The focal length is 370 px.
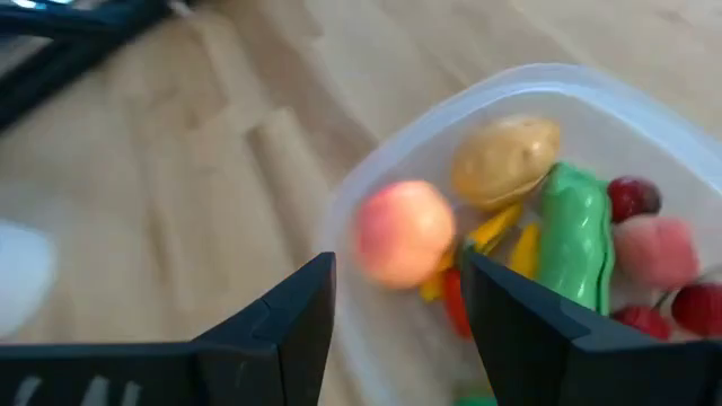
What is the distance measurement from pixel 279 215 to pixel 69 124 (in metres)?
0.320

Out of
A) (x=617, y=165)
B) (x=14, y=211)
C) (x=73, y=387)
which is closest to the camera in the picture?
(x=73, y=387)

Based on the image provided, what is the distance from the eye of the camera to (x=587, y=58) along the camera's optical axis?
0.733 ft

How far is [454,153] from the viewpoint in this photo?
221 millimetres

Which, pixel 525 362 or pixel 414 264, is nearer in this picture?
pixel 525 362

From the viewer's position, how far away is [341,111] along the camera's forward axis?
0.281m

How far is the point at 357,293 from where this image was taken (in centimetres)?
19.4

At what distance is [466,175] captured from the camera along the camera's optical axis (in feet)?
0.616

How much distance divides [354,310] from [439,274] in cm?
4.8

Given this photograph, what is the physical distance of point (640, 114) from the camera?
0.644 ft

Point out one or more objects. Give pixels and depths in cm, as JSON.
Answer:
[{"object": "peach", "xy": [403, 232], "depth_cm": 17.1}]

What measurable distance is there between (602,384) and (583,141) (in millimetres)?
179

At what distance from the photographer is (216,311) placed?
0.248 m

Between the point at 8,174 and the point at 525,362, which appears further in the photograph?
the point at 8,174

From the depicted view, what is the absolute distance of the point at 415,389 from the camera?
6.76 inches

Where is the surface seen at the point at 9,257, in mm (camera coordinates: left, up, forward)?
(289, -42, 295)

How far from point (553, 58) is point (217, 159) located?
0.261 meters

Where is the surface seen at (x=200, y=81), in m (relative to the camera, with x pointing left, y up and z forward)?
(0.161, 0.121, 0.354)
